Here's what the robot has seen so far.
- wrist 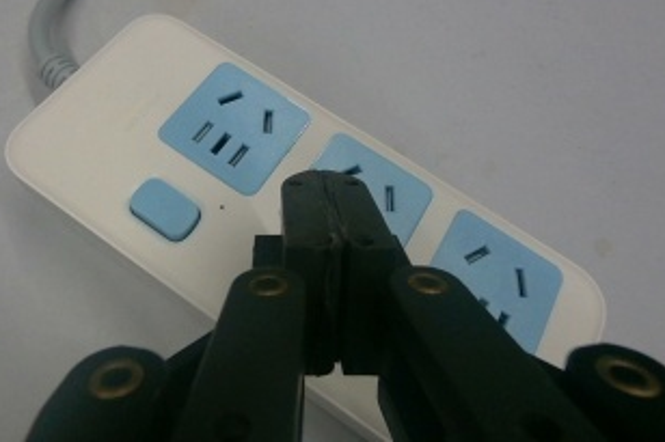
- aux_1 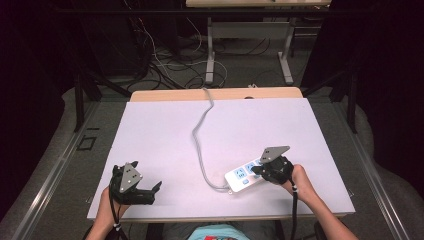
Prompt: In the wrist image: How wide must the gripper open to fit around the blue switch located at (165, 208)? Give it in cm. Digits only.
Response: 1.2

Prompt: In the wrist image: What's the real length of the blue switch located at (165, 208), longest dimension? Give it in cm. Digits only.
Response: 1.8

